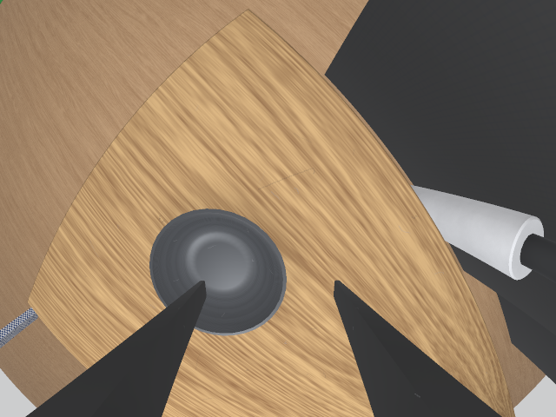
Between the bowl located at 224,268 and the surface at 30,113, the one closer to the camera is the bowl located at 224,268.
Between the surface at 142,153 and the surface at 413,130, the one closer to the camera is the surface at 142,153.
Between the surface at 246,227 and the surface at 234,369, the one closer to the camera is the surface at 246,227.
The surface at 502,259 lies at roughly 23.7 centimetres from the camera.
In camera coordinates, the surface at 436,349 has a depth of 26.5 centimetres.
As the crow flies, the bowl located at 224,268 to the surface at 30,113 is 175.0 centimetres.
